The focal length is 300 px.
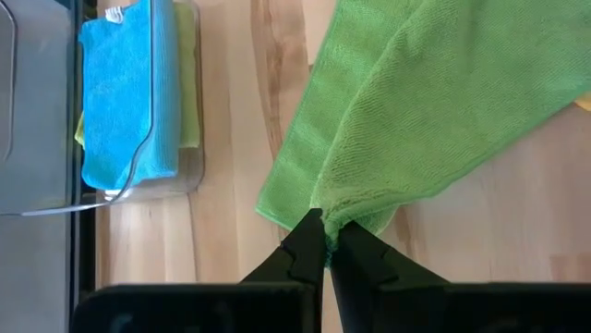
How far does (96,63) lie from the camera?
0.331 m

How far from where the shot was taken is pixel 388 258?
6.8 centimetres

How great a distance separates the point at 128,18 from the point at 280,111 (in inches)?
7.96

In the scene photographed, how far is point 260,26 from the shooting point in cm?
31.6

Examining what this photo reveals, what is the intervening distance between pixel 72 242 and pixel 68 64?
21.5 centimetres

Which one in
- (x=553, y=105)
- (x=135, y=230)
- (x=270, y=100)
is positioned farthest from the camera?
(x=135, y=230)

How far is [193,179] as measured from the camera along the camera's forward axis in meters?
0.318

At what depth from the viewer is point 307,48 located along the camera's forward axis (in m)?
0.299

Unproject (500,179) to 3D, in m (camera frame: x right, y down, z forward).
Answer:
(0.164, 0.009, 0.241)

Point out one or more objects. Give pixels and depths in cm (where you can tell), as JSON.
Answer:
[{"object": "table", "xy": [241, 111], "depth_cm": 31.2}, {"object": "clear glossy plastic container", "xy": [189, 111]}, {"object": "green towel", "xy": [434, 103]}, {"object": "blue towel", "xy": [125, 92], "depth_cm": 31.6}]

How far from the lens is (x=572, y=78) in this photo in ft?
0.722

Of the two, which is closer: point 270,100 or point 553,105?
point 553,105

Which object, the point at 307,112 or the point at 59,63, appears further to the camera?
the point at 59,63

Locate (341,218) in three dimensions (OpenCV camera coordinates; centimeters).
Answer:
(1.4, 1.6, 9.5)

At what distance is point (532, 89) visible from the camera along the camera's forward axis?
22.4cm

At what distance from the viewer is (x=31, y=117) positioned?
13.23 inches

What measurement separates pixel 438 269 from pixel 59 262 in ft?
1.314

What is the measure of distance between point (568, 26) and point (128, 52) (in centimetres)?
39.7
